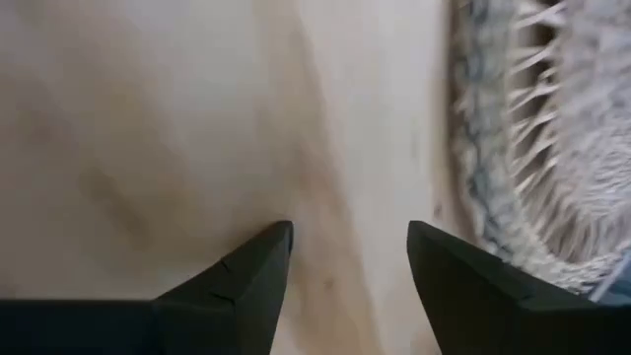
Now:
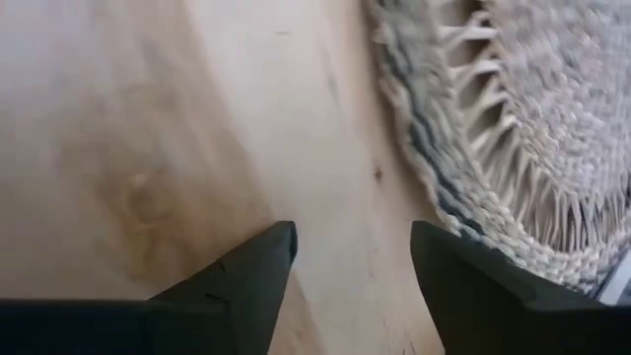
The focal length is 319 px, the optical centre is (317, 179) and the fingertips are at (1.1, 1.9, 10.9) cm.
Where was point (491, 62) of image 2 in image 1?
[549, 114]
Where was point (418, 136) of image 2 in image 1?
[476, 185]
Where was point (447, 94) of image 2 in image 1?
[506, 147]
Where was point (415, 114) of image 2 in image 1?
[478, 167]
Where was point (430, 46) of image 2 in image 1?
[501, 109]
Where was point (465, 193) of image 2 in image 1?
[505, 226]
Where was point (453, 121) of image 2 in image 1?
[506, 171]
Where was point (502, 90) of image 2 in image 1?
[551, 137]
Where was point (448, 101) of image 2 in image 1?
[506, 153]
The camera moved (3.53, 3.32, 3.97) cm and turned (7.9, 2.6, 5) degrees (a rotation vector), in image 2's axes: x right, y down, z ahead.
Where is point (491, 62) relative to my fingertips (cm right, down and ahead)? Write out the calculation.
Match in image 1: (549, 114)
Lens distortion: small
With the camera's turn undone = (549, 114) rotated by (-7.9, -2.6, -5) degrees = (519, 142)
Disparity in y = 142 − 62 = 80 px
Pixels from centre = 142 − 179 = -37 px
Depth = (focal length × move down − pixels from centre × move ahead) ÷ disparity = (319 × 3.32 − (-37) × 3.97) ÷ 80 = (1059.08 − (-146.89)) ÷ 80 = 1205.97 ÷ 80 = 15.1 cm
Right of the camera = (x − centre x) × depth ÷ focal length = (491 − 317) × 15.1 ÷ 319 = 8.2 cm
Down from the camera = (y − centre y) × depth ÷ focal length = (62 − 179) × 15.1 ÷ 319 = -5.5 cm
From the fingertips = (right, down, depth) − fingertips = (8.2, -5.5, 15.1) − (1.1, 1.9, 10.9) = (7.1, -7.4, 4.2) cm
Between the fingers? no
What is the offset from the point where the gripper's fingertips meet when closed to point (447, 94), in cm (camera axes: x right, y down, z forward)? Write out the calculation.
Match in image 1: (506, 147)
Lens distortion: small
With the camera's turn undone = (506, 147) rotated by (-7.9, -2.6, -5) degrees = (484, 176)
Disparity in y = 176 − 94 = 82 px
Pixels from centre = 176 − 179 = -3 px
Depth = (focal length × move down − pixels from centre × move ahead) ÷ disparity = (319 × 3.32 − (-3) × 3.97) ÷ 82 = (1059.08 − (-11.91)) ÷ 82 = 1070.99 ÷ 82 = 13.1 cm
Right of the camera = (x − centre x) × depth ÷ focal length = (447 − 317) × 13.1 ÷ 319 = 5.3 cm
Down from the camera = (y − centre y) × depth ÷ focal length = (94 − 179) × 13.1 ÷ 319 = -3.5 cm
From the fingertips = (right, down, depth) − fingertips = (5.3, -3.5, 13.1) − (1.1, 1.9, 10.9) = (4.2, -5.4, 2.2) cm
Between the fingers? no
